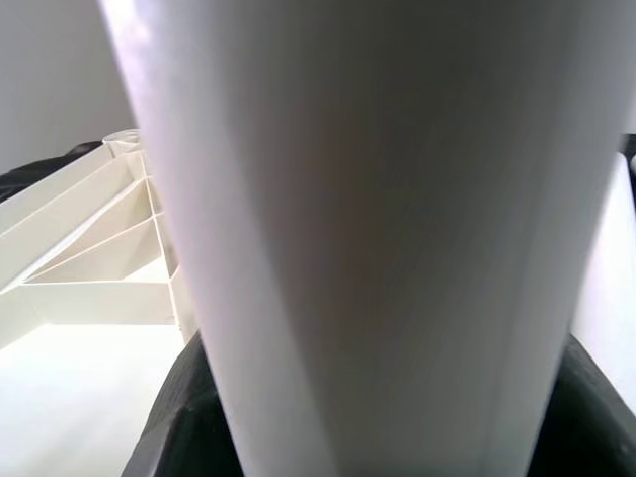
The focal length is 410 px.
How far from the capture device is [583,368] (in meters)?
0.064

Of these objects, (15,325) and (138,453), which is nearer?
(138,453)

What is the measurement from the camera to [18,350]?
20.9 centimetres

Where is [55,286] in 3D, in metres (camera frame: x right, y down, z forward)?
(-0.162, 0.029, 0.254)

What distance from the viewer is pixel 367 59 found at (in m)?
0.038

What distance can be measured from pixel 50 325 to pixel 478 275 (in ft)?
0.815

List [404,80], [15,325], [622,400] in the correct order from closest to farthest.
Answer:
[404,80] < [622,400] < [15,325]

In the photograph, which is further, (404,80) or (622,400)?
(622,400)

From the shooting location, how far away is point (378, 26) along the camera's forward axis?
3.7 centimetres

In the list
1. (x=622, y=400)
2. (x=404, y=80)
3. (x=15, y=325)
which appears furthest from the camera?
(x=15, y=325)

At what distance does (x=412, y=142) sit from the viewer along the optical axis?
4.1cm

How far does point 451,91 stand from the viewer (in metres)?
0.040

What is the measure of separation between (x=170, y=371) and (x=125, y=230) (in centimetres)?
30.0

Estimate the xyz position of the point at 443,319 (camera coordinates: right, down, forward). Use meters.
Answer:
(0.015, 0.010, 0.050)

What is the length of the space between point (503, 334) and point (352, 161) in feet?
0.103

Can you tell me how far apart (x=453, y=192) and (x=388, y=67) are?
15mm

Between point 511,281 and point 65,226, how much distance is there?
377 millimetres

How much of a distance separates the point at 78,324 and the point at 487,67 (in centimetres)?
24.9

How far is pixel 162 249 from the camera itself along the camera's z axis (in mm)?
312

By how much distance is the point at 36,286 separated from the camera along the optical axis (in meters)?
0.257

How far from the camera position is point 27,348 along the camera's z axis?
210mm

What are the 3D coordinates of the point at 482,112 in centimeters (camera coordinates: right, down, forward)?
(1.7, -1.3, 4.1)

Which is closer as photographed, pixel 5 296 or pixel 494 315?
pixel 494 315
